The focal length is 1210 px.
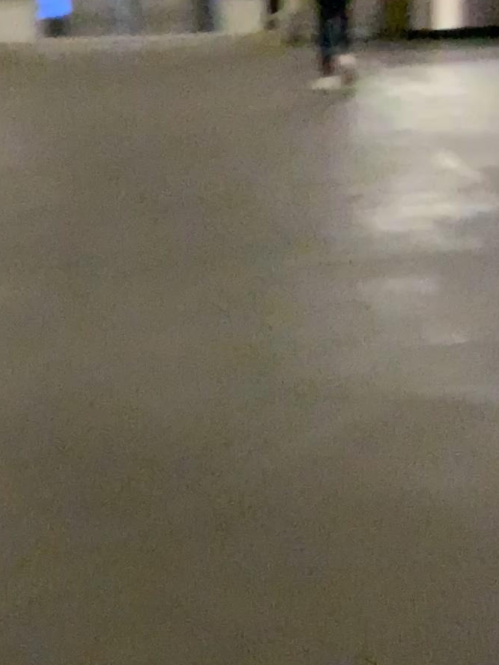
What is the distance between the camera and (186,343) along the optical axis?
3.89 meters

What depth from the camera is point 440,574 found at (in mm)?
2513

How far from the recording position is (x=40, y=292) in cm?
444

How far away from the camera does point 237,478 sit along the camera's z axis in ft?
9.68

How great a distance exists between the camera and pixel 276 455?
10.1 ft

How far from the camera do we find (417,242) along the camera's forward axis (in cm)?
501

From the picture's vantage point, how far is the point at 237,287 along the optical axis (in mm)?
4465

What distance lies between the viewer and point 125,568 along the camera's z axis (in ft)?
8.38
